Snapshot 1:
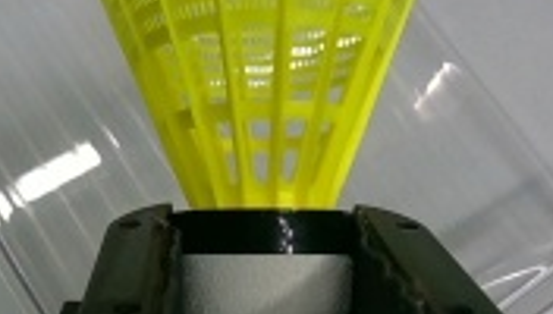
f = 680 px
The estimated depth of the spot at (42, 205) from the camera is 0.192 m.
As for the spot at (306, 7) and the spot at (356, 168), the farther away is the spot at (356, 168).
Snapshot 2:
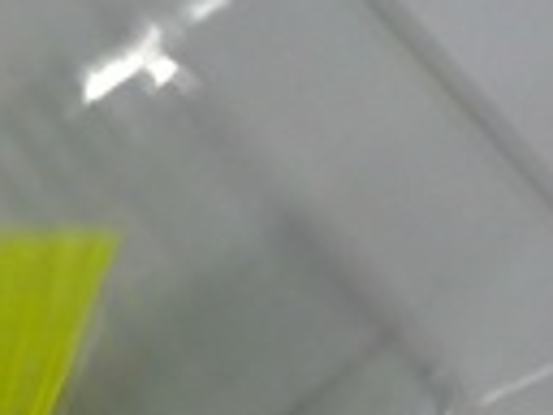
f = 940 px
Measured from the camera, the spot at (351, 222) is 0.236 m away.
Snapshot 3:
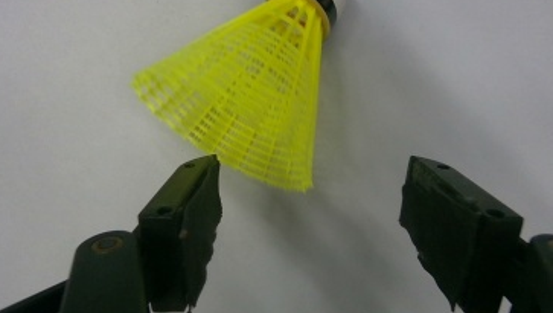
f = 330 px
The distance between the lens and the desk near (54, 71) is 0.136 m.
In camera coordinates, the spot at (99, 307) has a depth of 0.050 m.
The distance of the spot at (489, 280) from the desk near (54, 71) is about 0.164 m.
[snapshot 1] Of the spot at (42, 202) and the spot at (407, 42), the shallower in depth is the spot at (42, 202).
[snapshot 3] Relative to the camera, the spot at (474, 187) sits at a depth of 0.077 m.
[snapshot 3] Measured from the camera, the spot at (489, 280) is 0.068 m away.
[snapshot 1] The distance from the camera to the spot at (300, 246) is 0.094 m.
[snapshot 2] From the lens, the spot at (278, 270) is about 0.228 m away.
